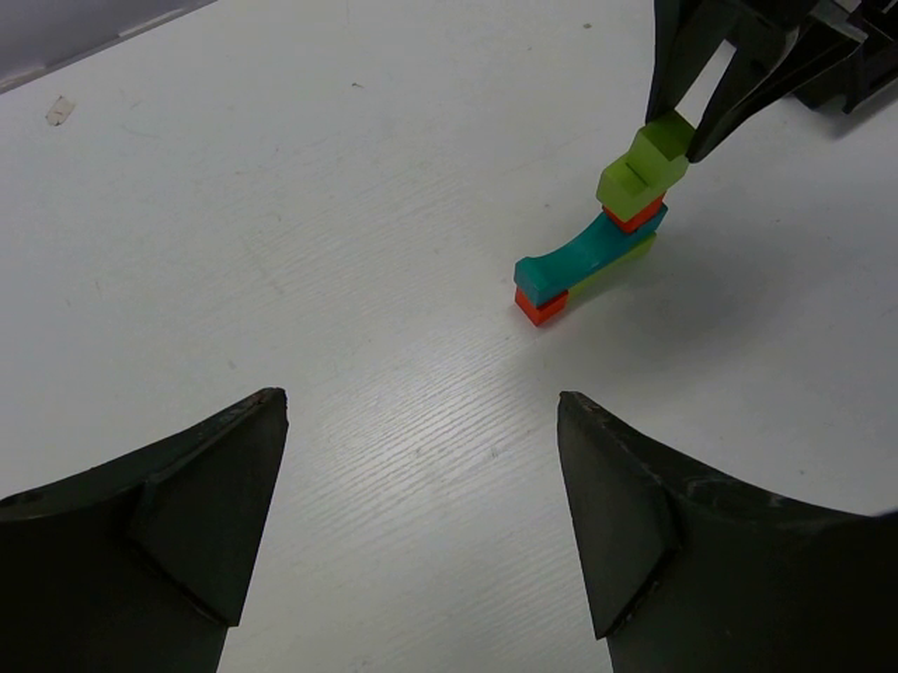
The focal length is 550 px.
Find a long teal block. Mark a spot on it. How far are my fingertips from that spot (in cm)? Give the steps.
Where the fingertips would meet: pixel (418, 403), depth ≈ 14.9 cm
Long teal block: pixel (543, 276), depth ≈ 33.7 cm
Forward = object depth - fingertip depth = 33.7 - 14.9 = 18.8 cm
Right of the fingertips ≈ 7.0 cm
Down from the fingertips ≈ -5.6 cm
Distance = sqrt(forward^2 + right^2 + down^2) = sqrt(18.8^2 + 7.0^2 + (-5.6)^2) = 20.8 cm
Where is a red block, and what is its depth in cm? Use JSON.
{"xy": [650, 211], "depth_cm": 33.0}
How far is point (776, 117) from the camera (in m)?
0.42
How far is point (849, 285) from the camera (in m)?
0.37
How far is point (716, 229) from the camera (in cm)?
39.4
